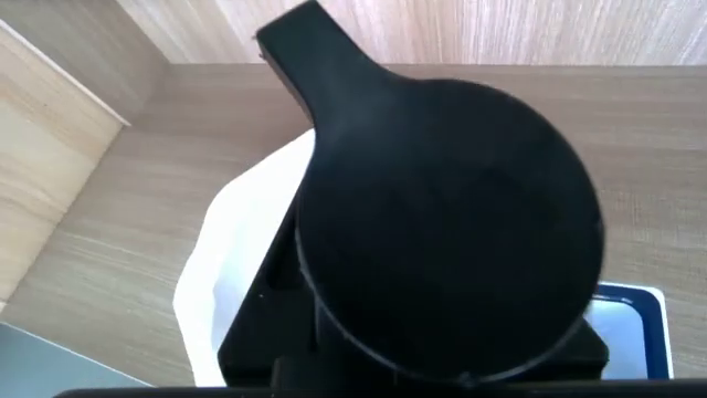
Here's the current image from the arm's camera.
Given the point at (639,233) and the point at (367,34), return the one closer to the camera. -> The point at (639,233)
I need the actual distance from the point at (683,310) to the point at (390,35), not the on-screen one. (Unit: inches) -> 16.5 in
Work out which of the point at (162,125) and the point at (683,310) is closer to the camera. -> The point at (683,310)
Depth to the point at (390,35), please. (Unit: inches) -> 18.3 in
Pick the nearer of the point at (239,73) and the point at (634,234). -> The point at (634,234)
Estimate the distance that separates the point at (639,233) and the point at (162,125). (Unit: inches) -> 26.3 in
